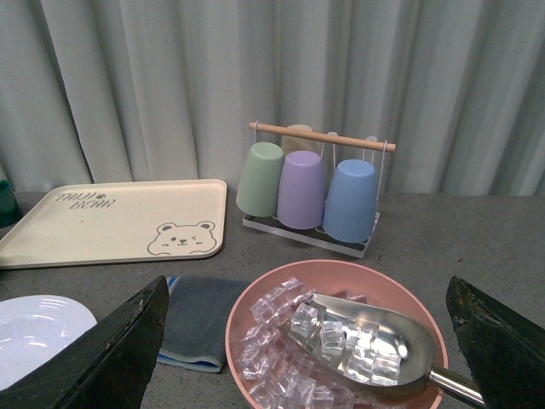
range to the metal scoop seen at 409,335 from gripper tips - 25.6 centimeters
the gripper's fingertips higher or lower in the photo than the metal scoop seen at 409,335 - higher
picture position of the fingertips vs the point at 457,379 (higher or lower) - higher
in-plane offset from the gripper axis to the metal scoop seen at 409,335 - right: 11.6 centimeters / down: 18.5 centimeters
